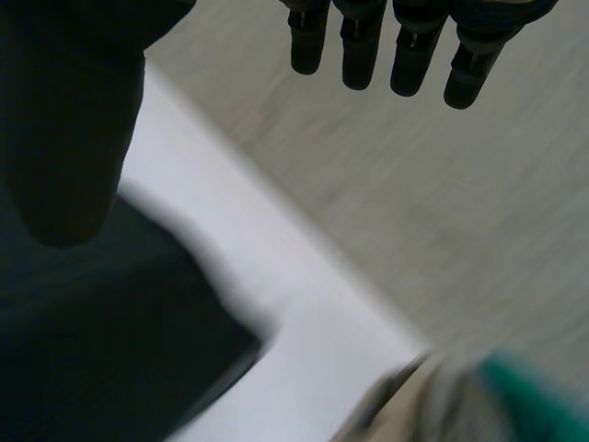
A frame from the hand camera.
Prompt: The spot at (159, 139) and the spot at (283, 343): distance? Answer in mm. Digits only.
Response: 319

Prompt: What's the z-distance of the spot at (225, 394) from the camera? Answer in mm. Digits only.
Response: 263

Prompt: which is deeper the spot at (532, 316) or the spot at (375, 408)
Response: spot at (532, 316)

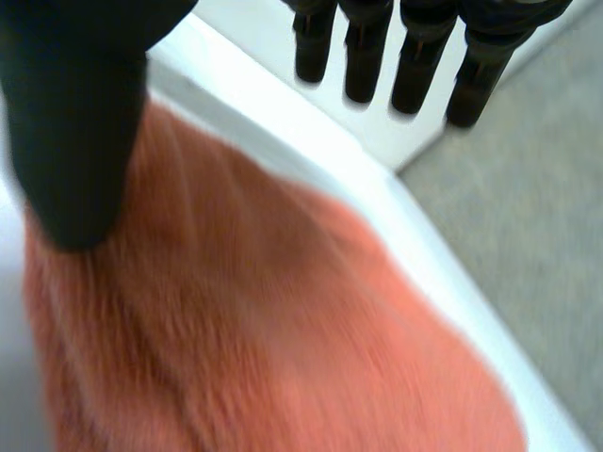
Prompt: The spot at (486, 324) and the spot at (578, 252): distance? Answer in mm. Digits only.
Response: 185

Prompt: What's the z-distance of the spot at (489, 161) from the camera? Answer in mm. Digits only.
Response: 731

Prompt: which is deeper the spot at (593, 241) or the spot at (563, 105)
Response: spot at (563, 105)

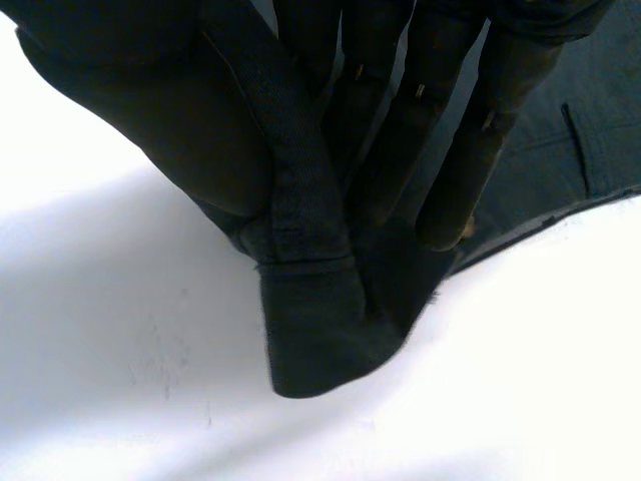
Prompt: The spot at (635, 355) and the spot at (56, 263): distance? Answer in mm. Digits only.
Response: 355

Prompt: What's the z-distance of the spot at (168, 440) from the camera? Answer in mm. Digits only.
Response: 222

